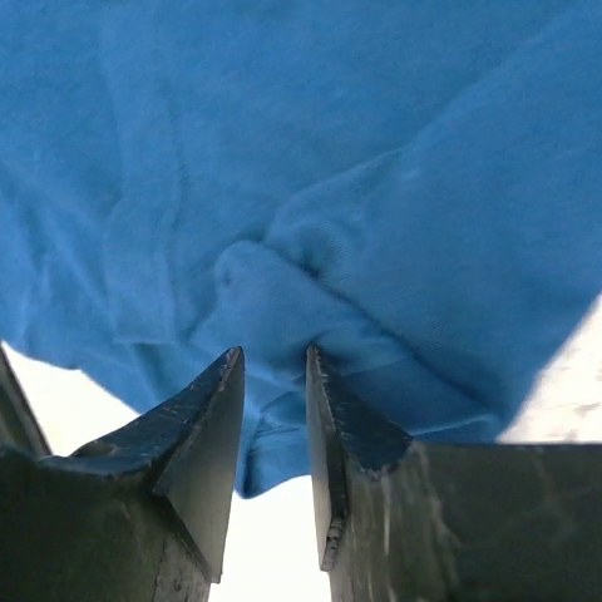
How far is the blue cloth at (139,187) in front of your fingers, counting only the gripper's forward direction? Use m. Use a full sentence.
The blue cloth at (139,187) lies ahead of the gripper tips, along the gripper axis, by 0.065 m.
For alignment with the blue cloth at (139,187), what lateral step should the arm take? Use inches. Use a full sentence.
With respect to the gripper tips, the lateral displacement of the blue cloth at (139,187) is 2.0 in left.
